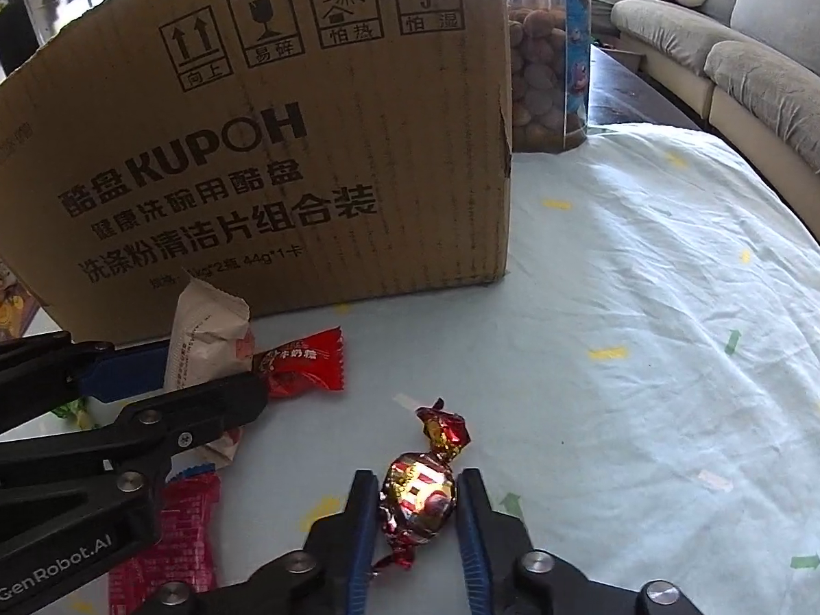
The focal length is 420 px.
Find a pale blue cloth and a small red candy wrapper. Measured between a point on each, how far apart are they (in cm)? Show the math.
Pale blue cloth: pixel (685, 376), depth ≈ 13.8 cm
Small red candy wrapper: pixel (301, 366), depth ≈ 14.9 cm
Gap in the image plane ≈ 14.4 cm
Depth gap = 14.9 − 13.8 = 1.1 cm
Distance = √(gap in the image plane² + depth gap²) = √(14.4² + 1.1²) = 14.4 cm
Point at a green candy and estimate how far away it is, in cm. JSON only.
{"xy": [70, 413], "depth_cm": 16.3}
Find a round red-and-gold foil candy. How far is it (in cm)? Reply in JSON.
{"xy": [419, 491], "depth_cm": 11.4}
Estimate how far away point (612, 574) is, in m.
0.104
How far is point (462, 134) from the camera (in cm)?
11.3
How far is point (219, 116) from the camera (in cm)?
9.9
